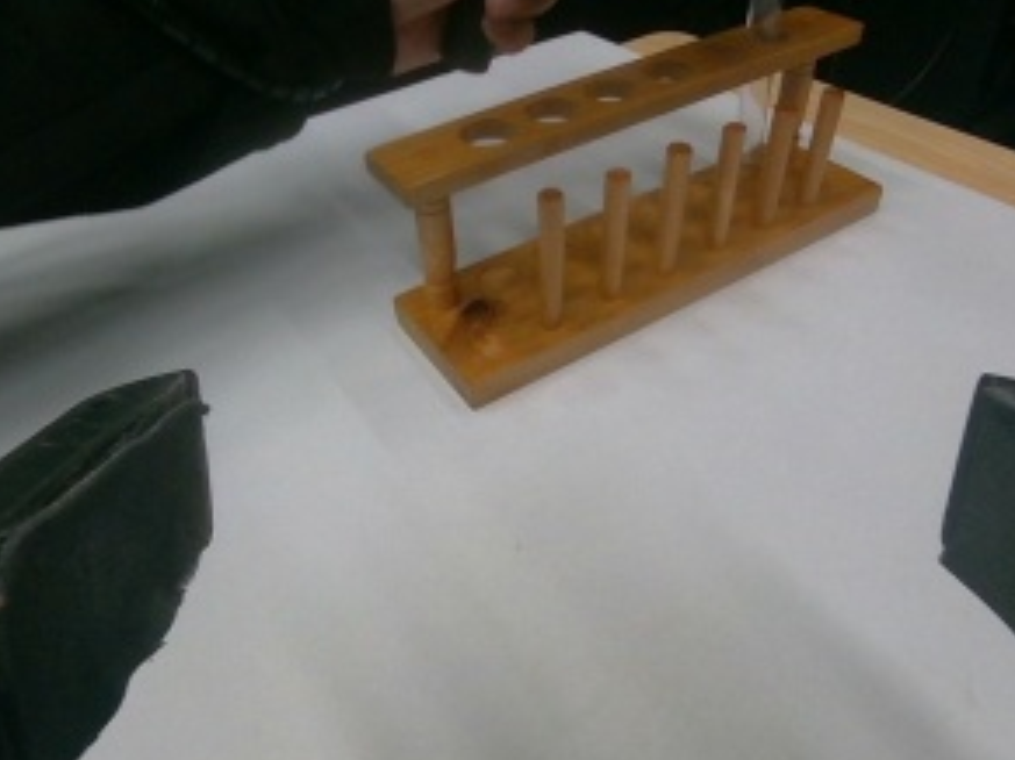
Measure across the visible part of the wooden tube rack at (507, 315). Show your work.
Physical size ≈ 19.4 cm
Edges: (425, 277), (832, 141)
Apparent size = √((832 - 425)² + (277 - 141)²) = 429 px
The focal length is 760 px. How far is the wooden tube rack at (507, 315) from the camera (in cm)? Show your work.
Depth = focal length · physical size / apparent size = 760 · 19.4 / 429 = 34.4 cm
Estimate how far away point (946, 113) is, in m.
1.46
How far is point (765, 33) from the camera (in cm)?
33.9
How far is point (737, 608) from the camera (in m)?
0.23
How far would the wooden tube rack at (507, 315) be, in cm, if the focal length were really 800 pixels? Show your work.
Depth = focal length · physical size / apparent size = 800 · 19.4 / 429 = 36.2 cm
